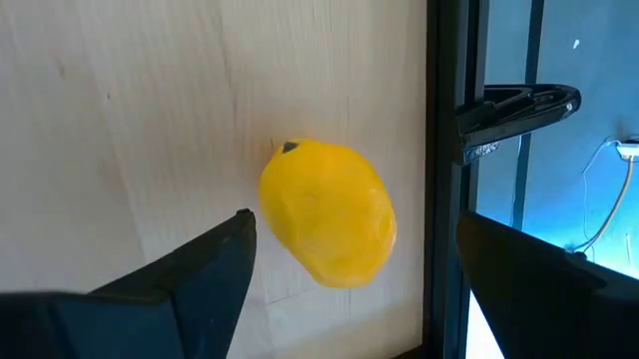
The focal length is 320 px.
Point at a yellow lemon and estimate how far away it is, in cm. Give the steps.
Location: (329, 215)
Opposite edges: (277, 150), (383, 266)
Apparent size = sqrt((383 - 277)^2 + (266 - 150)^2) = 157 px
True size ≈ 5.8 cm
Distance from the camera = focal length * true size / apparent size = 320 * 5.8 / 157 = 11.8 cm
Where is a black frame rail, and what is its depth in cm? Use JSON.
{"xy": [450, 150], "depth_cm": 16.2}
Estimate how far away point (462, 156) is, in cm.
15.5
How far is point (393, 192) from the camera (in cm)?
17.2
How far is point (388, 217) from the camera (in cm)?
11.8
